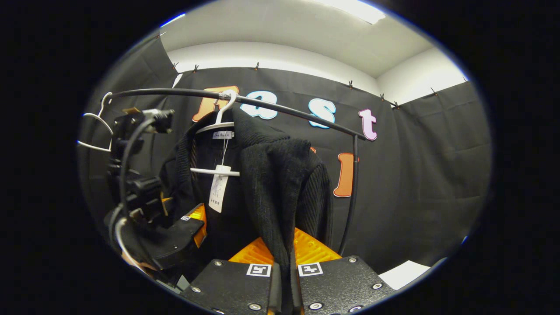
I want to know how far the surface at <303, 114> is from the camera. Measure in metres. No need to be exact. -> 0.34 m
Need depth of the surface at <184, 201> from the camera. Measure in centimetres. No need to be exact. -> 23 cm
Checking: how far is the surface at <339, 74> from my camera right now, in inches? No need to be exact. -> 58 in
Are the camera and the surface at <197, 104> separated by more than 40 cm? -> yes
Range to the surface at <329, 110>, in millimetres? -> 854 mm
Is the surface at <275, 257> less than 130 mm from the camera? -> yes
